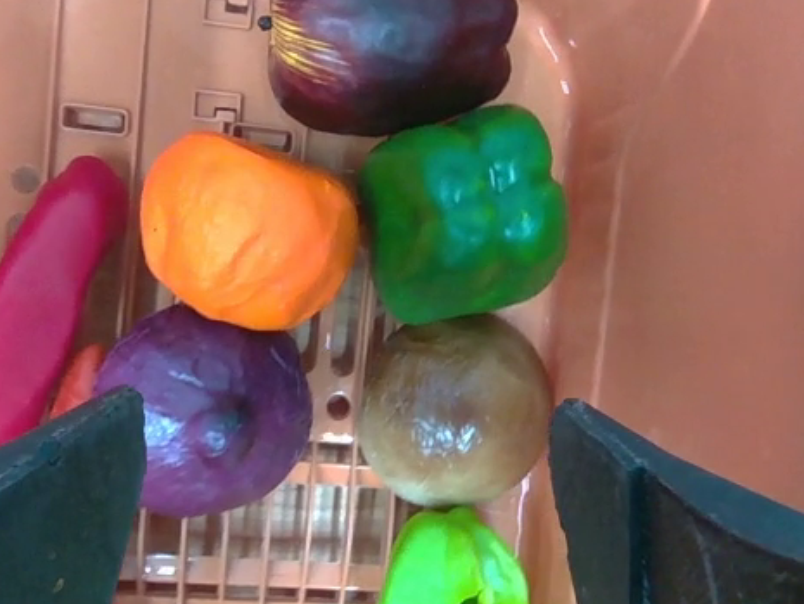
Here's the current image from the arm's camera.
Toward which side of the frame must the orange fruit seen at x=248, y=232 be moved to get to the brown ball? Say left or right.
right
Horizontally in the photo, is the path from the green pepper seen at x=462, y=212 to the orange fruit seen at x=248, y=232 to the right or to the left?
left
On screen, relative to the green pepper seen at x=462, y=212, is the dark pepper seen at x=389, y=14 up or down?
up
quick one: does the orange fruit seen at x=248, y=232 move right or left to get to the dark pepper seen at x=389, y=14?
right
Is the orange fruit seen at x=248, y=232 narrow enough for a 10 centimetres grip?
yep
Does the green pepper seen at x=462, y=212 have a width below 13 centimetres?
yep
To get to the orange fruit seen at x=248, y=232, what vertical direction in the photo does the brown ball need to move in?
up
